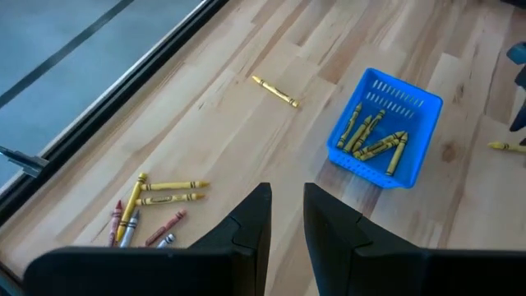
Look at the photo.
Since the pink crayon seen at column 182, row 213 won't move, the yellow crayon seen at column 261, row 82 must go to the left in the image to meet it.
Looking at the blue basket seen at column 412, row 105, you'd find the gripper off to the left in this shot.
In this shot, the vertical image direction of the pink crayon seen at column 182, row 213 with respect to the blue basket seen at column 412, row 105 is down.
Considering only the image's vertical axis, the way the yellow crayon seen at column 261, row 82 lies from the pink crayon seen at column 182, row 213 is up.
